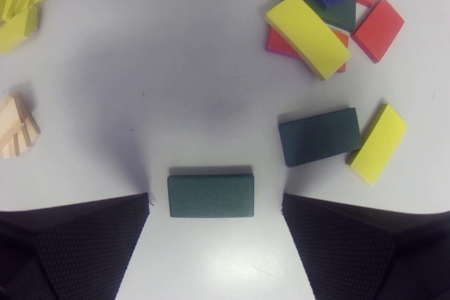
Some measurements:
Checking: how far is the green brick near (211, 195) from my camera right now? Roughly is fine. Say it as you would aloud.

one hundred eleven millimetres

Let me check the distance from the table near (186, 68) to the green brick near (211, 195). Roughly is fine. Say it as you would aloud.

sixty-three millimetres

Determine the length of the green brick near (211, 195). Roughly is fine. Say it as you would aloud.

forty-one millimetres

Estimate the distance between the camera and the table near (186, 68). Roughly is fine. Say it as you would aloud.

one hundred thirteen millimetres

